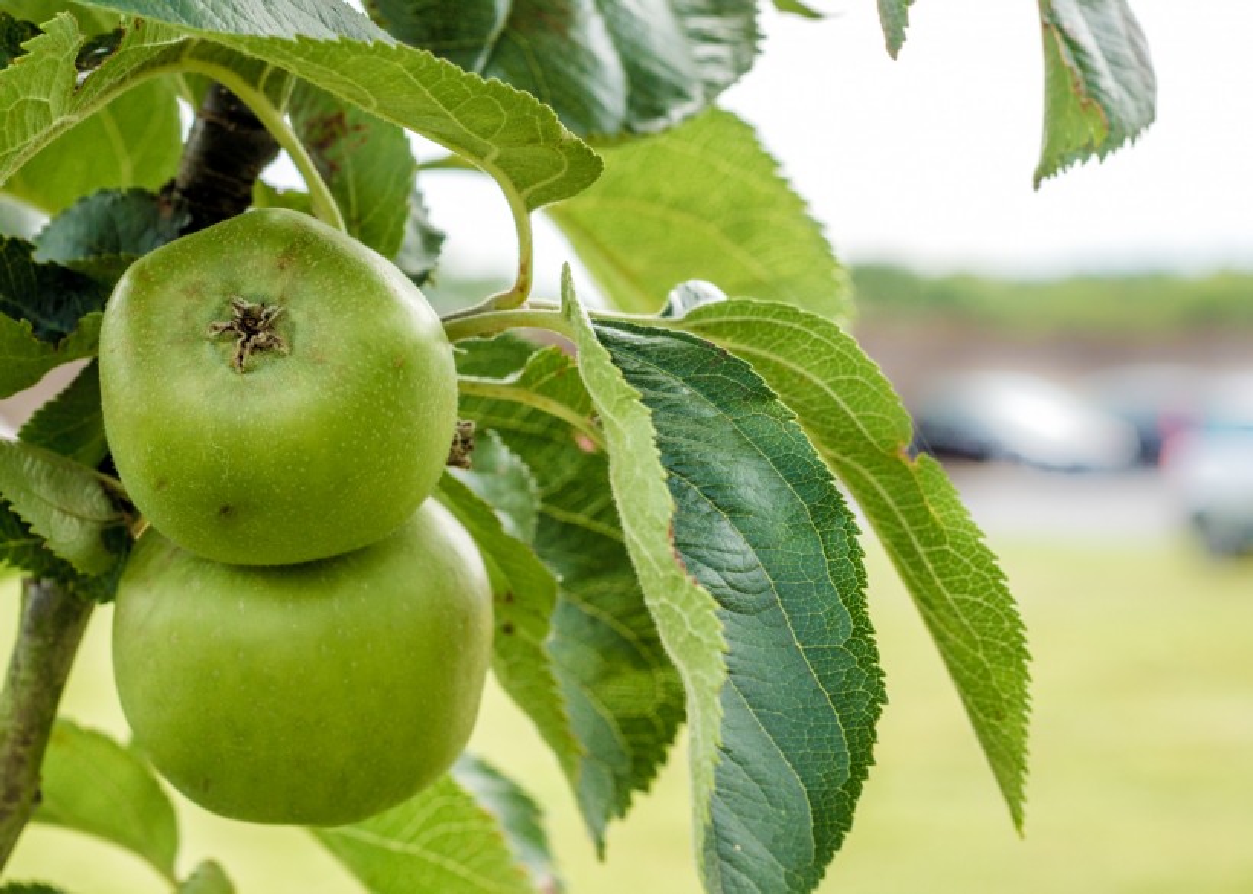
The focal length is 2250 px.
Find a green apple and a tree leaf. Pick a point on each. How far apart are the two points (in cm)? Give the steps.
Green apple: pixel (306, 671), depth ≈ 42.7 cm
Tree leaf: pixel (758, 612), depth ≈ 40.5 cm
Offset across the image ≈ 8.6 cm
Depth offset = 42.7 − 40.5 = 2.2 cm
Total distance = √(offset across the image² + depth offset²) = √(8.6² + 2.2²) = 8.9 cm
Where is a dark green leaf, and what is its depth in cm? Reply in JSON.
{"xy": [897, 512], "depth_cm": 46.0}
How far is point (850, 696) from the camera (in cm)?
40.7
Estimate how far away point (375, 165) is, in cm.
49.6
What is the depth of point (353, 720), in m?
0.43
